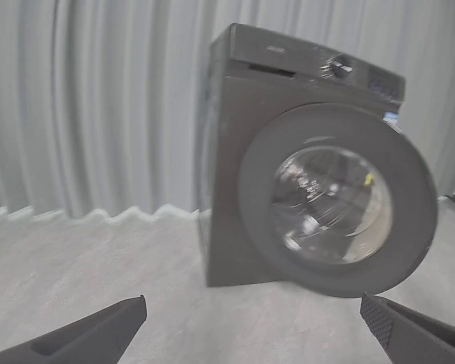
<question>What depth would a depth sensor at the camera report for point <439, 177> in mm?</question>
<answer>1670 mm</answer>
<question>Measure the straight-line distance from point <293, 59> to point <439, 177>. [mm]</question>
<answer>2218 mm</answer>
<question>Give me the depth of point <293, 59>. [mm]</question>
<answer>501 mm</answer>
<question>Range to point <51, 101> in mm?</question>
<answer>818 mm</answer>
